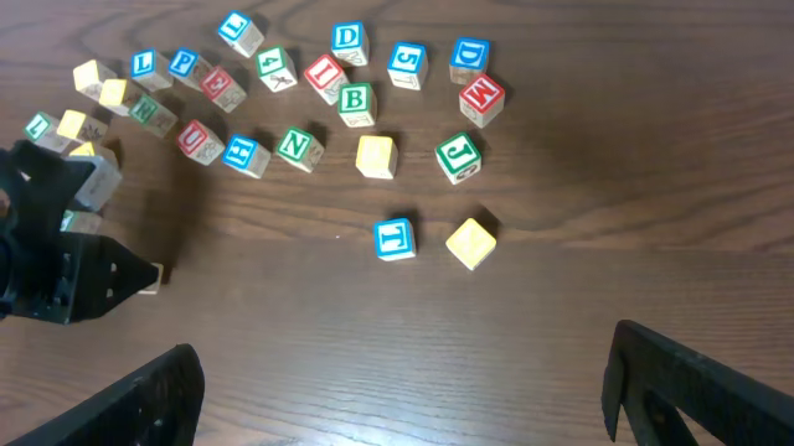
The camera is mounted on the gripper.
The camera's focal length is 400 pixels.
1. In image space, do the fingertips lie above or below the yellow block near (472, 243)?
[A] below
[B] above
A
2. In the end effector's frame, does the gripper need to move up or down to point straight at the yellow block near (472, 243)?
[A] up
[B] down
B
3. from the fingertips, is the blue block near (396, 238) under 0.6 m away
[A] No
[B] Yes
B
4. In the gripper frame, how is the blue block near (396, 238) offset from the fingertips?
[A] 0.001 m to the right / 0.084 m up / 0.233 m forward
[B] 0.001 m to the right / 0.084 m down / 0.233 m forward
B
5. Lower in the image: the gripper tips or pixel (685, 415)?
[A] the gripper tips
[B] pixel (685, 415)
B
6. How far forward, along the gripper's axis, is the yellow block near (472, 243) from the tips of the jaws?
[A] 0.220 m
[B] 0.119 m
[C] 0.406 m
A
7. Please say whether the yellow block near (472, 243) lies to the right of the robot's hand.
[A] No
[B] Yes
B
